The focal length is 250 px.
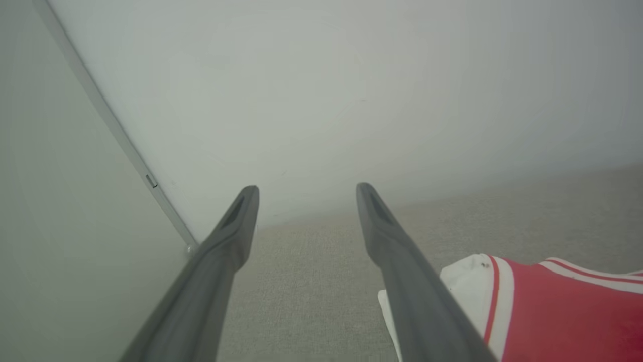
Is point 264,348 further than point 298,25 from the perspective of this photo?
No

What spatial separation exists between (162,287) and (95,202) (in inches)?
9.90

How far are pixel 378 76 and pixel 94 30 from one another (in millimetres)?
583

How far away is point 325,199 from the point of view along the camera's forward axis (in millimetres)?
611

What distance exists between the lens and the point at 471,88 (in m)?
0.467

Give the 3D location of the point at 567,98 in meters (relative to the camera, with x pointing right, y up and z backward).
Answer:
(0.484, 0.147, -0.455)

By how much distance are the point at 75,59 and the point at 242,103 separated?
356 millimetres

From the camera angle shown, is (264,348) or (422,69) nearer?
(264,348)

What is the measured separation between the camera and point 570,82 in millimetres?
443

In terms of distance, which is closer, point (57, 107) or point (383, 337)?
point (383, 337)

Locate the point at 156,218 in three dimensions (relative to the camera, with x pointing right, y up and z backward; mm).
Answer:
(-411, -113, -616)

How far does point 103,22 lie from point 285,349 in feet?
2.190

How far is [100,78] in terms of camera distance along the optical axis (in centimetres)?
52.1

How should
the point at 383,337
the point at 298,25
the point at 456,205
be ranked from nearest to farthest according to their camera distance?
the point at 383,337 < the point at 456,205 < the point at 298,25

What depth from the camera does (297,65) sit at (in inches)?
19.00

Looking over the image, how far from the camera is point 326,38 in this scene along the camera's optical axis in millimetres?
458

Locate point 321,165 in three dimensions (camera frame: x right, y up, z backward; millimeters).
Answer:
(4, 20, -571)

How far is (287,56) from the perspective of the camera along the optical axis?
1.566 feet

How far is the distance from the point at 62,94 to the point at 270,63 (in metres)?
0.406

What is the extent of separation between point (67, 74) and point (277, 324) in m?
0.615

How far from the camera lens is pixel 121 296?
1.605 feet

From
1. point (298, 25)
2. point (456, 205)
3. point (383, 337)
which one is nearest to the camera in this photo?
point (383, 337)

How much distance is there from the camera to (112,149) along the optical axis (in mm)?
534
